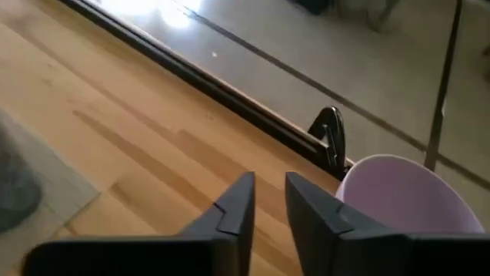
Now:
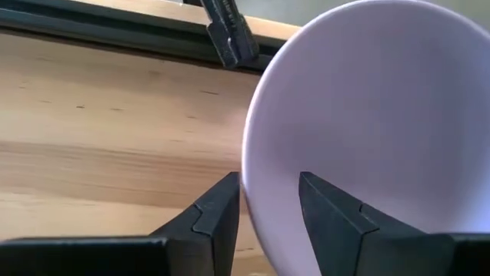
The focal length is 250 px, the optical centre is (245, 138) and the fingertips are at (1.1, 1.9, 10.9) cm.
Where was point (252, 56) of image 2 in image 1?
[343, 166]
